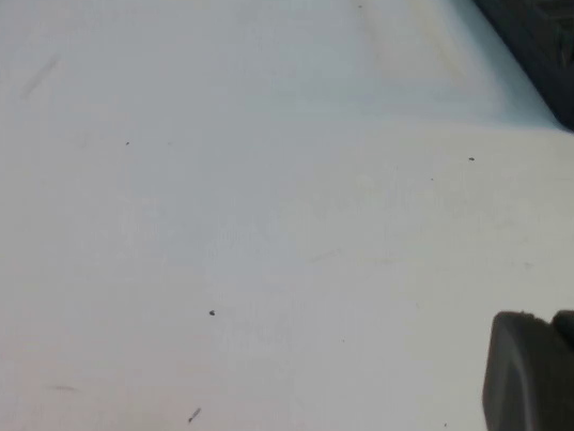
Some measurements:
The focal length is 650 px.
Estimate the distance between the camera and the spot at [528, 326]. In centimetres, please.
Answer:
11.2 cm.
Depth estimate for the spot at [517, 384], please. In centimetres, please.
Answer:
9.6 cm.
Tell me the distance from the viewpoint to the spot at [509, 370]. In centimetres, please.
Answer:
10.2 cm.
Estimate the true distance between the spot at [528, 326] and the spot at [515, 360]. In centimetres, please.
Answer:
1.5 cm.
